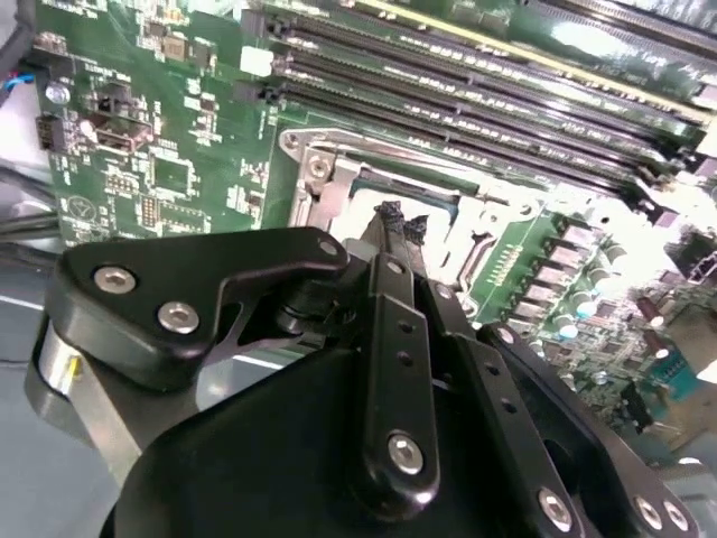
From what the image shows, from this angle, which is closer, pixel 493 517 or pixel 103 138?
pixel 493 517

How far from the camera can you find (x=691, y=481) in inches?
7.53

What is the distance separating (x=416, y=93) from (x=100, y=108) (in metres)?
0.110

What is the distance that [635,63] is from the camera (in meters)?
0.140

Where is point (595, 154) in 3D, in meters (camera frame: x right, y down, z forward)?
(0.084, -0.040, 0.156)

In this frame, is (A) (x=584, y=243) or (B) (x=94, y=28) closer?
(B) (x=94, y=28)

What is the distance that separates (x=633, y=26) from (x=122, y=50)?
163 millimetres

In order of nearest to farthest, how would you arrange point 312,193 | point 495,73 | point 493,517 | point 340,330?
point 493,517 < point 340,330 < point 495,73 < point 312,193

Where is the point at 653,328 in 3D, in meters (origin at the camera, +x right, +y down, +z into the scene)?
(0.139, 0.029, 0.206)

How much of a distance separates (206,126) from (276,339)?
3.94 inches

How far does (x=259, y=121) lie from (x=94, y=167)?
0.075 metres

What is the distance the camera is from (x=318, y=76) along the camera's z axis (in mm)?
149

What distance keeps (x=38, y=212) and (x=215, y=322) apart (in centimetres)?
19.4

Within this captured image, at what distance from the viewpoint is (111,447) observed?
6.8 cm

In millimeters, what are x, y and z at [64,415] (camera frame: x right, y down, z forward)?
(-53, 27, 80)

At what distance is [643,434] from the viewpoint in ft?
0.701

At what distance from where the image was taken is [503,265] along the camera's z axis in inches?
7.52

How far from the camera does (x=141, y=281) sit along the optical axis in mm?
75

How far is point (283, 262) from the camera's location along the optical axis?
0.325 feet

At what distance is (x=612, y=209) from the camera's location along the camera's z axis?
0.563ft

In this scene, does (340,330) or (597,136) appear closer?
(340,330)

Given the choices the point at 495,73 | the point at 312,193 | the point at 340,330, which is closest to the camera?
the point at 340,330

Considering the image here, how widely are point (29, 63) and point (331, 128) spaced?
0.336ft
